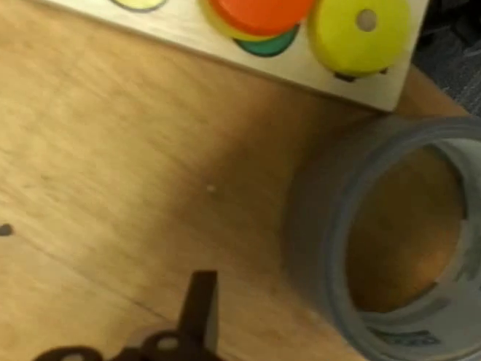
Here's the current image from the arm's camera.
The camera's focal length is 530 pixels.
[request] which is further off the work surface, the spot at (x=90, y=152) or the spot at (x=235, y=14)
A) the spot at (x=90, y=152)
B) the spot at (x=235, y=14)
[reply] B
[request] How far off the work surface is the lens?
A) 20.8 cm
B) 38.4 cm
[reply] A
